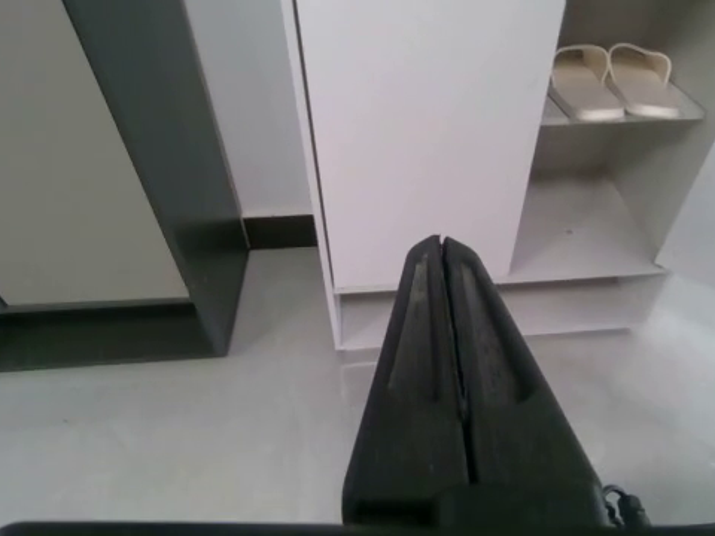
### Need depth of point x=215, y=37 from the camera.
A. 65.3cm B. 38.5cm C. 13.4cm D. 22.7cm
A

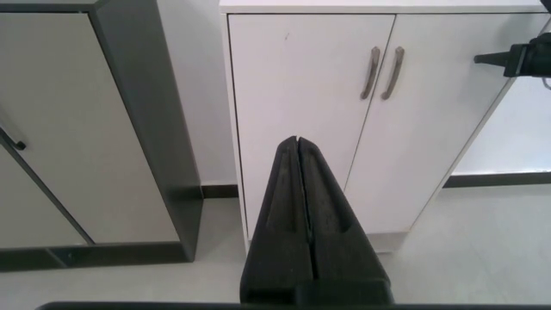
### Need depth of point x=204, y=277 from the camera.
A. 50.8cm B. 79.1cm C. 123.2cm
B

